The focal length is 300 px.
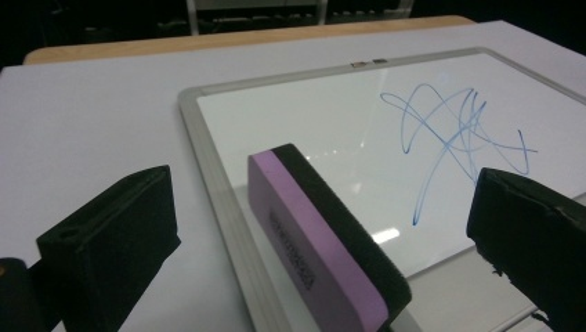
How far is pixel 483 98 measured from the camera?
0.343m

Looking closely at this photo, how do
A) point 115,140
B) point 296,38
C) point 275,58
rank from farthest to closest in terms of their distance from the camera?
point 296,38 > point 275,58 > point 115,140

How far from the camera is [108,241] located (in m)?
0.061

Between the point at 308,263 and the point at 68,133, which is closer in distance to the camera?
the point at 308,263

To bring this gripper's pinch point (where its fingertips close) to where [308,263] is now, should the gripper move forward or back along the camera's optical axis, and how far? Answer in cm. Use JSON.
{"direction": "forward", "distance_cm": 3.0}

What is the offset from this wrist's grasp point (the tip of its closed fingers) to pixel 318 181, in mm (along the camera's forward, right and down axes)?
(47, 4, 1)

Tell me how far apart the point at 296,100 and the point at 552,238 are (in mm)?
263

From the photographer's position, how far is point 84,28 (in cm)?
151.7

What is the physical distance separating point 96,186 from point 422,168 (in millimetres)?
256

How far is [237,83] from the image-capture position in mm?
319

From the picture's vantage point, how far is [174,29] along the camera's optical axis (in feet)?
5.216

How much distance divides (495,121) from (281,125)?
0.226m

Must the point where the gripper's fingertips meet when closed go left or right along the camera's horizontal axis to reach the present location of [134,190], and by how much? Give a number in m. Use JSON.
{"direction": "left", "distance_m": 0.047}

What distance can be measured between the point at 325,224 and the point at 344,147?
0.133 meters

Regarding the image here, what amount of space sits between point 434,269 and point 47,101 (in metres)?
0.365

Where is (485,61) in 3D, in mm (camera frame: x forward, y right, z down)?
(420, 272, -148)

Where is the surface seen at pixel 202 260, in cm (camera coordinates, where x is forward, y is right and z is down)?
(18.6, -5.6, 5.9)

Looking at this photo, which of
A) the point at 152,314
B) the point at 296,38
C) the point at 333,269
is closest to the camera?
the point at 333,269

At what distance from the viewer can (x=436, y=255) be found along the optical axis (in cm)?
19.5

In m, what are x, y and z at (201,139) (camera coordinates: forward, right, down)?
(0.254, -0.078, -0.023)

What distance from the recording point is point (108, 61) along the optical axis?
1.152ft

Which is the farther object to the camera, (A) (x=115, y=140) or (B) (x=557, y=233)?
(A) (x=115, y=140)

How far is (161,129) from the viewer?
270 mm

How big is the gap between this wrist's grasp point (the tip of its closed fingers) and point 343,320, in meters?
0.061

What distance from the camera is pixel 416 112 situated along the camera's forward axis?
0.311 metres

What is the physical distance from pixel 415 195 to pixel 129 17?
69.31 inches

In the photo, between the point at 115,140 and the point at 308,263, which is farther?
the point at 115,140
